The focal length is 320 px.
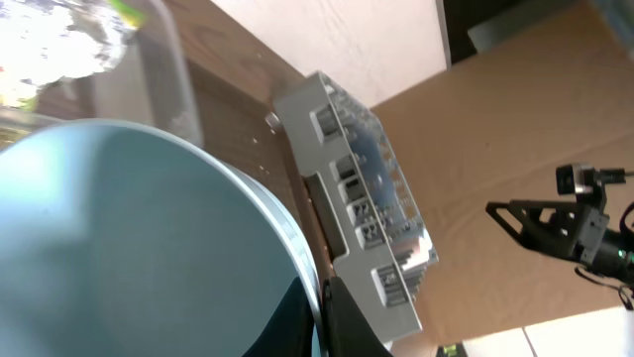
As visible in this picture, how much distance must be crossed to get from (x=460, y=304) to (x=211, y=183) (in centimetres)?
108.8

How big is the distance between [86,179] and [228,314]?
73 mm

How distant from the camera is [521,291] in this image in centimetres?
93.7

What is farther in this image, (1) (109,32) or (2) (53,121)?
(2) (53,121)

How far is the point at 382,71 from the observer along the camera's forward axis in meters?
0.96

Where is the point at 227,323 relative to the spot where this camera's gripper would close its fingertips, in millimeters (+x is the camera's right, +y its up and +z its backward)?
(-36, -25, -34)

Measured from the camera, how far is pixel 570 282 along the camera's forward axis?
888mm

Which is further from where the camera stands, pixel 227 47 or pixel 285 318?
pixel 227 47

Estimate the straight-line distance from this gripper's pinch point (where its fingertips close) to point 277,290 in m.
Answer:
0.03

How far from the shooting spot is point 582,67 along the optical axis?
89.3cm

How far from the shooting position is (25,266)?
0.371 feet

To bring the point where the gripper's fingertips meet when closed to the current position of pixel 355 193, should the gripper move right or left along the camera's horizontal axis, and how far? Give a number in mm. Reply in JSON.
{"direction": "right", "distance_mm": 61}

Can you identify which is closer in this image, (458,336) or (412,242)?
(412,242)

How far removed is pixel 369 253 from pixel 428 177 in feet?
2.07

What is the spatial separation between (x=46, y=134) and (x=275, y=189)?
37.3 cm

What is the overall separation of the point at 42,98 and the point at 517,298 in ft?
3.73

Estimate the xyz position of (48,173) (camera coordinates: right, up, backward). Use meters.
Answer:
(-0.089, 0.002, -0.104)

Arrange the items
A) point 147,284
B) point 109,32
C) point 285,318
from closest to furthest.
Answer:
point 285,318 → point 147,284 → point 109,32

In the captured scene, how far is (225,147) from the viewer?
1.311 ft

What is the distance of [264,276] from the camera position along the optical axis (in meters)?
0.12

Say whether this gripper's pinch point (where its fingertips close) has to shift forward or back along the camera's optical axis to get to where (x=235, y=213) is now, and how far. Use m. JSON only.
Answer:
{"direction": "forward", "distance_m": 0.022}

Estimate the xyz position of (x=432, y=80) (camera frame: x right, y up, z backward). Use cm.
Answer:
(37.9, 32.8, -107.4)

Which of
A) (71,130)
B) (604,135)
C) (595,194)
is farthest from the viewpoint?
(604,135)

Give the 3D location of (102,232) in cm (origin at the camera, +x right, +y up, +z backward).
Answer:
(-8.5, -2.1, -12.4)

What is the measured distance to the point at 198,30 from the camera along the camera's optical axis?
1.521 feet

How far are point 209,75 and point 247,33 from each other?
0.24m

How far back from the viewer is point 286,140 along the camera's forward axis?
0.57 metres
